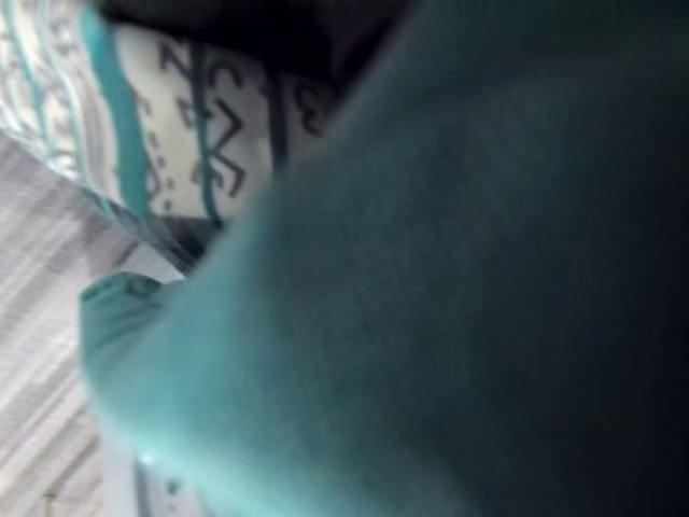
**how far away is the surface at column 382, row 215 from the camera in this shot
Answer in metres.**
0.063 metres

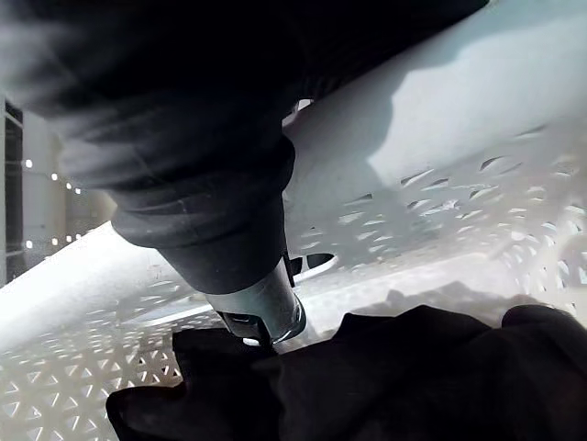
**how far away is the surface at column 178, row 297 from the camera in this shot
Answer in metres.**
0.120 metres

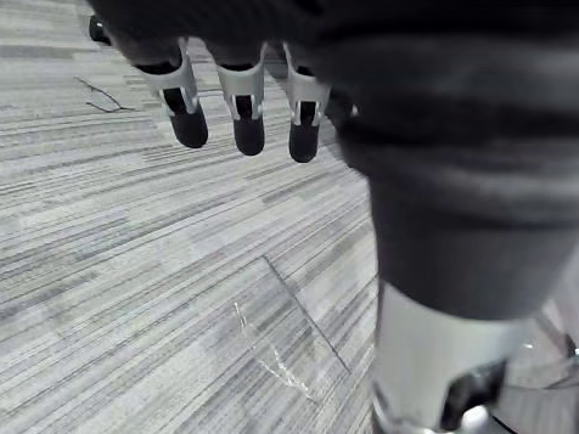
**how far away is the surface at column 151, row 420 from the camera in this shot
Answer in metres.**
0.476 metres

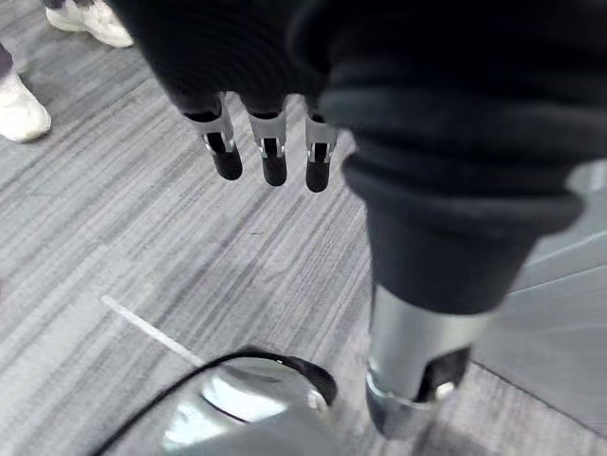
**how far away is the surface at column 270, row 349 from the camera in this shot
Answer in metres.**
0.505 metres

